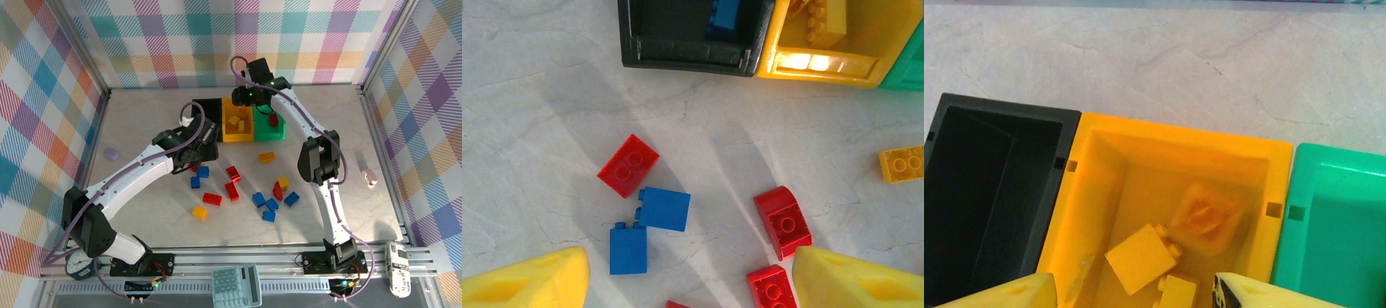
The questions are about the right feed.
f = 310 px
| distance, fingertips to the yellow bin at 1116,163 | 5.7 inches |
